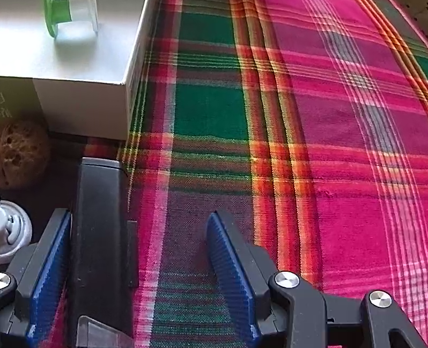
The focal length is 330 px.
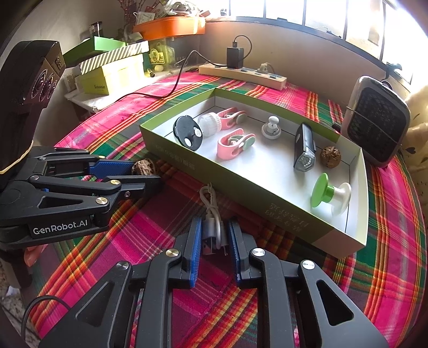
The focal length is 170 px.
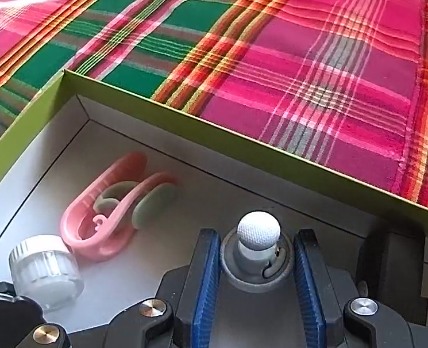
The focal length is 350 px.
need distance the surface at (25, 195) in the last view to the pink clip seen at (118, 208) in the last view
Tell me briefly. I get 0.060 m.
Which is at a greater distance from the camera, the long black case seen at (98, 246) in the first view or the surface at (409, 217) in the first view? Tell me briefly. The surface at (409, 217) in the first view, by depth.
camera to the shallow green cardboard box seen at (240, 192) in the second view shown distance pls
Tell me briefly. It's 0.124 m away.
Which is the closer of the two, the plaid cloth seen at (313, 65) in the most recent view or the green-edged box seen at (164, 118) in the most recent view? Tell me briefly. It looks like the green-edged box is nearer.
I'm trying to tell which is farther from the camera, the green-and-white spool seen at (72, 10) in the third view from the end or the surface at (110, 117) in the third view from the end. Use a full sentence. That would be the green-and-white spool seen at (72, 10) in the third view from the end.
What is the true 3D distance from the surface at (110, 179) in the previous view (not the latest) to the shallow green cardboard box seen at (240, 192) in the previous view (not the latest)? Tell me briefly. Somewhere around 0.097 m.
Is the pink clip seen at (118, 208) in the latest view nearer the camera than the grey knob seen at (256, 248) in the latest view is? No
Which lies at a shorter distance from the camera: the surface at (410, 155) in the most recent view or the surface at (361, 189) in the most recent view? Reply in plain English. The surface at (361, 189) in the most recent view, I think.
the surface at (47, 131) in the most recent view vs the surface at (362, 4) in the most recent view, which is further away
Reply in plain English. The surface at (362, 4) in the most recent view, by depth.
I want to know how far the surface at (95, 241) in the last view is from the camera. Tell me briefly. Looks like 0.120 m.
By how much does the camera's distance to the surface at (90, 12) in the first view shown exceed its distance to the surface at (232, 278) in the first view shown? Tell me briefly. The gap is 0.068 m.
